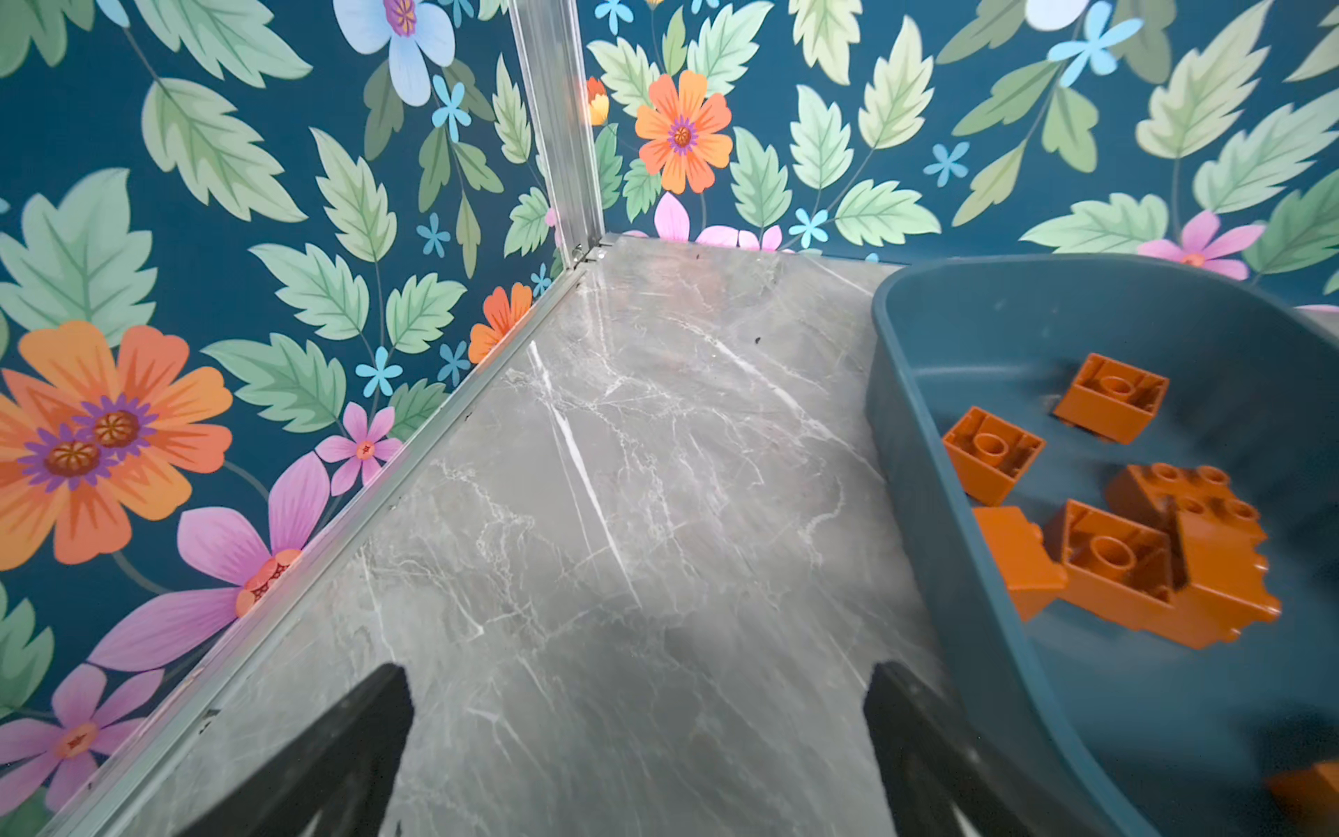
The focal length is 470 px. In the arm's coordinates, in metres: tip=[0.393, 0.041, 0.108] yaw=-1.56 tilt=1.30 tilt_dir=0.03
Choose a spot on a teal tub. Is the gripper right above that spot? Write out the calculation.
Teal tub: pixel (888, 340)
Going straight down, the gripper lands at: (663, 806)
Gap right in the image ≈ 0.104 m
Gap up in the image ≈ 0.133 m
Image right, in the arm's axes = (cos(yaw), sin(yaw)) = (cos(-1.56), sin(-1.56)) = (0.011, -1.000)
Image up, in the arm's axes = (-sin(yaw), cos(yaw)) = (1.000, 0.011)
Move = gap right × image right + gap up × image up = 0.104 × (0.011, -1.000) + 0.133 × (1.000, 0.011) = (0.134, -0.103) m
Goal = tip + move = (0.393, 0.041) + (0.134, -0.103) = (0.527, -0.062) m
Length of the move = √(0.134² + (-0.103)²) = 0.169 m
Lined up (within 0.02 m)? 0.169 ≥ 0.02, so no
